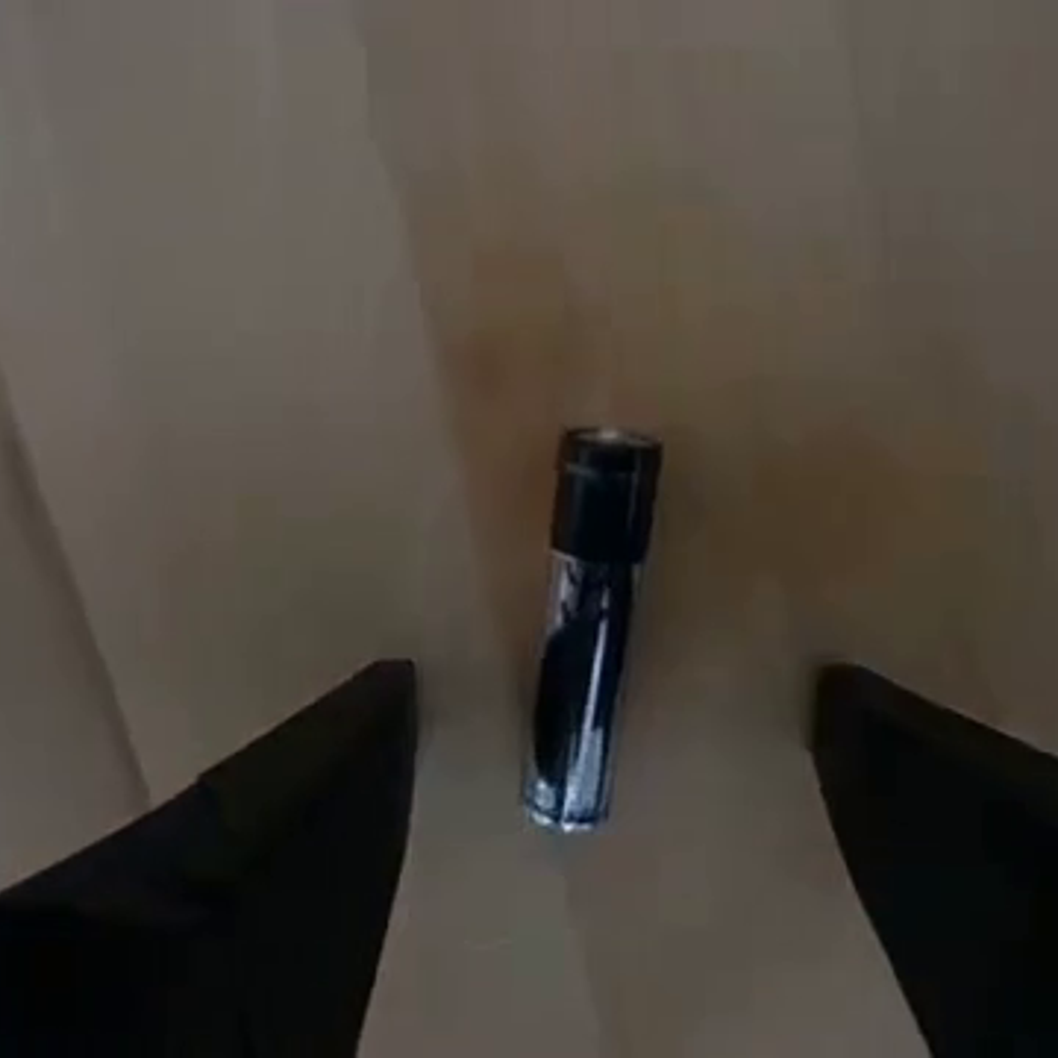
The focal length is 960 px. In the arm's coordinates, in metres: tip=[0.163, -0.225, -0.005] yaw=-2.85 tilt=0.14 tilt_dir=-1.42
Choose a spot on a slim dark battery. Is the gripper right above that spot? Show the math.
Slim dark battery: pixel (589, 624)
Going straight down, the gripper lands at: (612, 704)
Offset right in the image ≈ -0.003 m
Offset up in the image ≈ 0.011 m
Image right, in the arm's axes = (cos(yaw), sin(yaw)) = (cos(-2.85), sin(-2.85)) = (-0.958, -0.287)
Image up, in the arm's axes = (-sin(yaw), cos(yaw)) = (0.287, -0.958)
Move = offset right · image right + offset up · image up = -0.003 · (-0.958, -0.287) + 0.011 · (0.287, -0.958) = (0.006, -0.010) m
New position = tip + move = (0.163, -0.225) + (0.006, -0.010) = (0.169, -0.235) m
Distance to move = √(0.006² + (-0.010)²) = 0.012 m
Lined up (within 0.02 m)? 0.012 < 0.02, so yes
